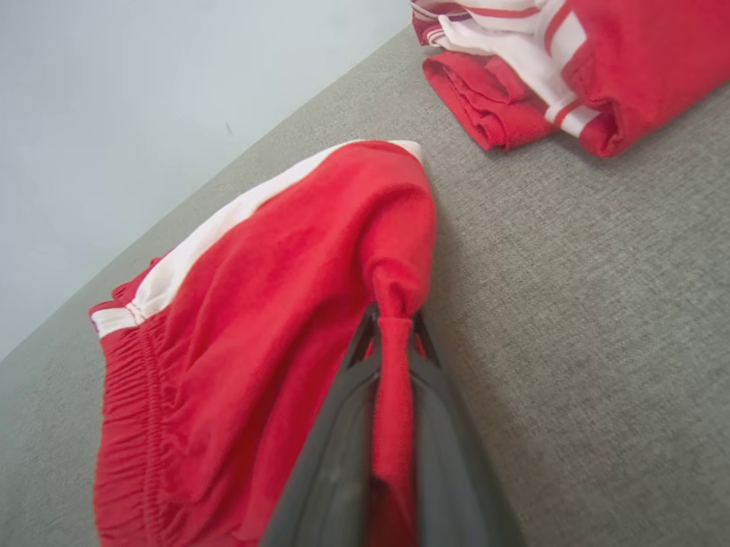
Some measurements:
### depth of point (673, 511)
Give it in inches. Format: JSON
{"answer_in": 3}

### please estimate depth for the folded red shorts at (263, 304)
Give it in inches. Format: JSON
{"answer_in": 5}

